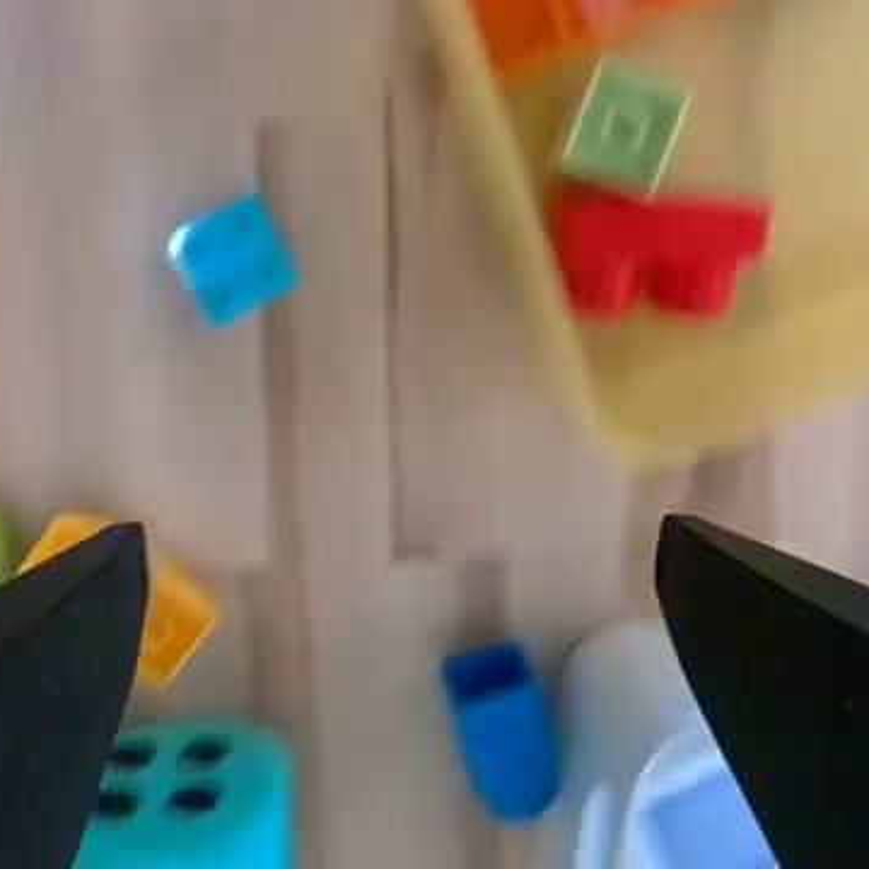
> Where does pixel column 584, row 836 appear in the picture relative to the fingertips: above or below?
Below.
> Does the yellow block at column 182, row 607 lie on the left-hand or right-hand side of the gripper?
Left.
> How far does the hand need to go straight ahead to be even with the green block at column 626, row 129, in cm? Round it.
17 centimetres.
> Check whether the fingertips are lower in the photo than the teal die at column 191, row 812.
No.
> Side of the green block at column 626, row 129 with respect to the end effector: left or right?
Right.
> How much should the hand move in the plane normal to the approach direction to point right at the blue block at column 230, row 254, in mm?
Left by 47 millimetres; up by 21 millimetres.
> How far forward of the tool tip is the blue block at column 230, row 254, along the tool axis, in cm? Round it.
16 centimetres.
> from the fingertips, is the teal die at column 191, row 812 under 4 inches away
No.
